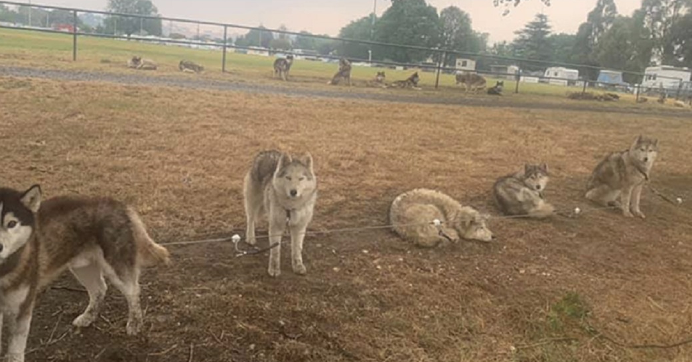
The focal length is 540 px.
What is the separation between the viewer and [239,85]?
5378 mm

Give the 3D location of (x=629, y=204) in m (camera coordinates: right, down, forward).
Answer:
(2.90, 0.24, 5.50)

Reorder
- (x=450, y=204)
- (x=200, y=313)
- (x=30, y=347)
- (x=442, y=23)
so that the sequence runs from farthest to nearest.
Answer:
(x=442, y=23)
(x=450, y=204)
(x=200, y=313)
(x=30, y=347)

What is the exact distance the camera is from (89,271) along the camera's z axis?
8.03ft

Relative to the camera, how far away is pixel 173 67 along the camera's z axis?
15.5ft

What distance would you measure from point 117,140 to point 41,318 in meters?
2.29

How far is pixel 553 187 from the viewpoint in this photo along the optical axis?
6.05 m

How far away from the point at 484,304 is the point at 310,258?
1132 mm

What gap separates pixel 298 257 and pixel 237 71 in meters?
2.53

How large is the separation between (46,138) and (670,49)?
673 cm

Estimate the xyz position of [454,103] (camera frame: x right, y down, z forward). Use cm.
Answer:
(152, -109, 754)

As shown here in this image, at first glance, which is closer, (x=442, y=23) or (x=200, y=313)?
(x=200, y=313)

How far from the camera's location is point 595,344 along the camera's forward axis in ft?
9.52

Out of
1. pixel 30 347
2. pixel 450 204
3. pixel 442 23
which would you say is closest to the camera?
pixel 30 347

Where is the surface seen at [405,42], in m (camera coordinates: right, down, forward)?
(0.59, -1.37, 5.34)

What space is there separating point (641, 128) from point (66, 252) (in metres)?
8.06

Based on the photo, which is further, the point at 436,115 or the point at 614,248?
the point at 436,115

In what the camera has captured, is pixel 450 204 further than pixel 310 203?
Yes

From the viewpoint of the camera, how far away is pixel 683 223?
5399 millimetres

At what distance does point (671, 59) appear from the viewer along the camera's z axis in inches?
263

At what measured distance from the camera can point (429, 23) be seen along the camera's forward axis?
543cm

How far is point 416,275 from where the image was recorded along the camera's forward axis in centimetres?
349

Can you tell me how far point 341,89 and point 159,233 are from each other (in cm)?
309
